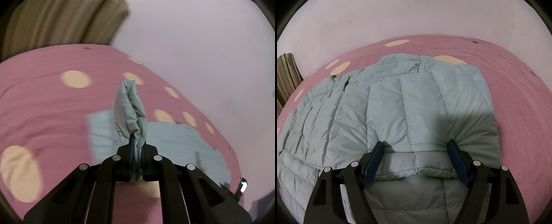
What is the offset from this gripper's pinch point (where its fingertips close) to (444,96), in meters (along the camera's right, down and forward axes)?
(0.038, -0.063, 0.013)

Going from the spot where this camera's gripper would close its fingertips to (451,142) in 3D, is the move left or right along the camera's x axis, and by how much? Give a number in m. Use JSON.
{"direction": "right", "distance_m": 0.034}

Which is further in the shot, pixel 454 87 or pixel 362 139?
pixel 454 87

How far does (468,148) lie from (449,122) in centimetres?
3.7

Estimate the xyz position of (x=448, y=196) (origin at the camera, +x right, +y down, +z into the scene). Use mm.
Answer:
(30, 74, 73)

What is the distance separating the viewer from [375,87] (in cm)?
17.4

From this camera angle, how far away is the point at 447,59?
0.259 meters

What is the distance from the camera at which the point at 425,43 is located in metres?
0.385

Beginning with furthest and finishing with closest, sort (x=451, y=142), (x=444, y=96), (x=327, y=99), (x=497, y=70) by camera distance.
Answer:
(x=497, y=70) > (x=327, y=99) > (x=444, y=96) > (x=451, y=142)

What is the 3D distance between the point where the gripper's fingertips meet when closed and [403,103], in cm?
5.7

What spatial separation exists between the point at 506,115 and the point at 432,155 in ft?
0.477

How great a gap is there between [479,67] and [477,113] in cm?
19.5

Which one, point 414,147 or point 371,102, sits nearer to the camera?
point 414,147

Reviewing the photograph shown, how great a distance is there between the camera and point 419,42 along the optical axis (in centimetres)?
39.6

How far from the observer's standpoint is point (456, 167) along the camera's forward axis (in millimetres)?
78

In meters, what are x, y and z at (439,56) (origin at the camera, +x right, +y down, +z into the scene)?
(0.069, -0.177, 0.279)

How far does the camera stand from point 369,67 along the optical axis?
233mm

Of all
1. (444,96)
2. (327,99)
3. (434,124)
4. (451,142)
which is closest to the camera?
(451,142)

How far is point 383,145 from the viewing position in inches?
4.19

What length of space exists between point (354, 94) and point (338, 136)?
0.088 metres

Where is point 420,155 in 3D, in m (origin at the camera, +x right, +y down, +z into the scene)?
(0.005, 0.039, 0.099)

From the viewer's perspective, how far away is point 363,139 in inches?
4.53

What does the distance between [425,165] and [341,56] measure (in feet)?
2.634

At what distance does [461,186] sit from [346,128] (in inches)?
6.08

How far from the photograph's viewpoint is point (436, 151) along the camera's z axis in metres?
0.102

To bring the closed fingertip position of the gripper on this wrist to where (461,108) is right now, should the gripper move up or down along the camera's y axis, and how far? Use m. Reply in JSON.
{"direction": "up", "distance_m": 0.045}
